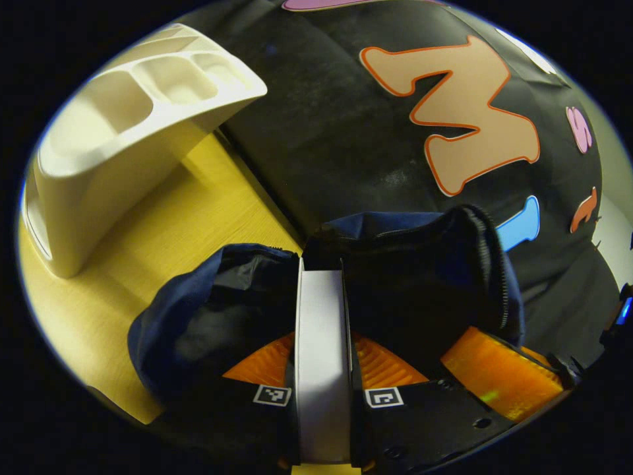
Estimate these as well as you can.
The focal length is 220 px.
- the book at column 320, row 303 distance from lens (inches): 5.2
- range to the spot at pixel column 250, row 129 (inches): 13.5
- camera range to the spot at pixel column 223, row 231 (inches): 12.0
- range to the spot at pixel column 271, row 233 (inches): 16.1
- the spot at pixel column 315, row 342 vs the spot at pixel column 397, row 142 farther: spot at pixel column 397, row 142
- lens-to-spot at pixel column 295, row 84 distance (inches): 10.6
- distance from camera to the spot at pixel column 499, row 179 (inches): 11.9
